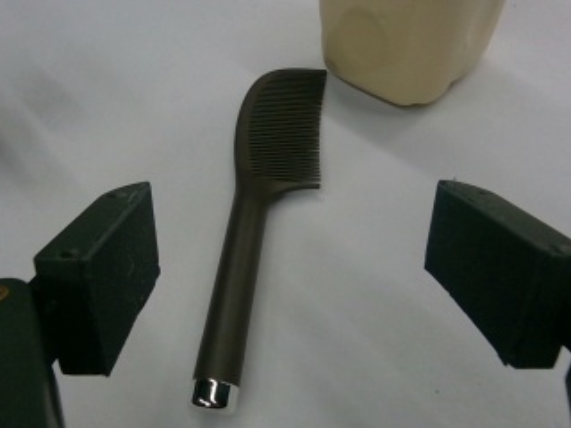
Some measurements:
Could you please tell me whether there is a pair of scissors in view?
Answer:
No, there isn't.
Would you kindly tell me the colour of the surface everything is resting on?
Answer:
The surface is white.
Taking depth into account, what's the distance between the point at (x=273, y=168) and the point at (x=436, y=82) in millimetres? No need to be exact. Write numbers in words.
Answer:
One hundred three millimetres
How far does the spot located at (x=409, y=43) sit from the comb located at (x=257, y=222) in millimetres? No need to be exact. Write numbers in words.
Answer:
One hundred twenty millimetres
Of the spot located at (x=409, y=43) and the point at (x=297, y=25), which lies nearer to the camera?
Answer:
The spot located at (x=409, y=43)
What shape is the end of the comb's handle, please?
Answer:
Round, like a cylinder.
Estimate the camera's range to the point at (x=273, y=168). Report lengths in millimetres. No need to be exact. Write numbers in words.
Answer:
Two hundred fourteen millimetres
